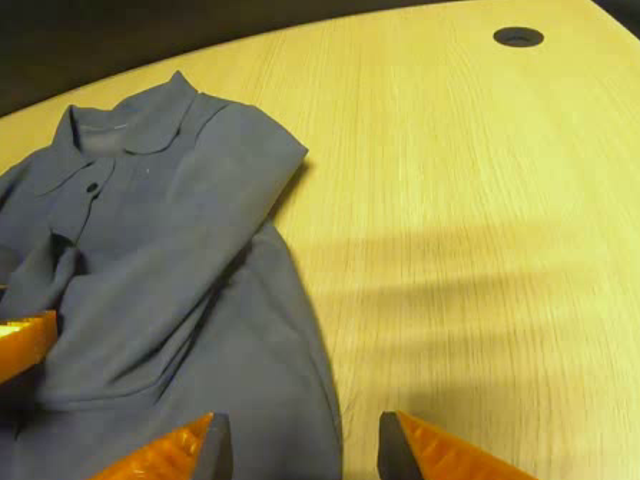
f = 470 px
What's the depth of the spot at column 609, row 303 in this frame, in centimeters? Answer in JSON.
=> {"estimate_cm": 20.5}
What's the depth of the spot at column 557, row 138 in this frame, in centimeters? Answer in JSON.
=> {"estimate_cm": 29.4}
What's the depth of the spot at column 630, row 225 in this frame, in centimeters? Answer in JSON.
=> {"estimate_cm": 23.0}
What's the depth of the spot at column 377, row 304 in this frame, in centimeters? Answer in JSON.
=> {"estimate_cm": 24.9}
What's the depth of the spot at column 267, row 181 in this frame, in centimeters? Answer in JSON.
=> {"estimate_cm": 30.1}
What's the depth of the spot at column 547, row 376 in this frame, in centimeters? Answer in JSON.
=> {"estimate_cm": 19.2}
